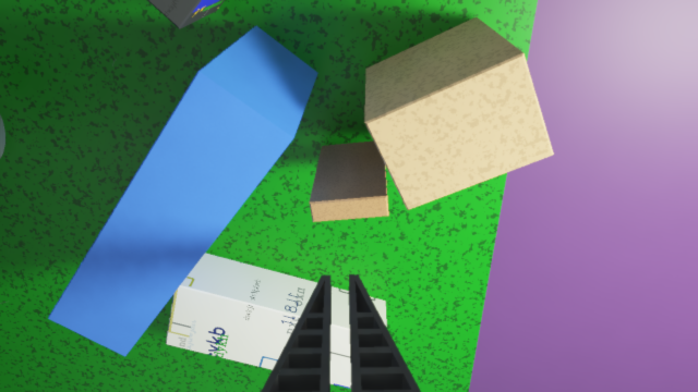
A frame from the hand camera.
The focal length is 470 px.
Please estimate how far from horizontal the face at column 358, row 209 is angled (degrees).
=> 0°.
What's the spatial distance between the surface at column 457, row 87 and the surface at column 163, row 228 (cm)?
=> 14.1 cm.
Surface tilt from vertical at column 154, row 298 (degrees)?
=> 90°.
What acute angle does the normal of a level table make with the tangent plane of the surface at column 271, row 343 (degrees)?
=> 90°.
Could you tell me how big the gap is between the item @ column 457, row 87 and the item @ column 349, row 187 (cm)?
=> 0.9 cm.
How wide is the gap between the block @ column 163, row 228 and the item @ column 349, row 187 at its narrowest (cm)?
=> 2.9 cm.
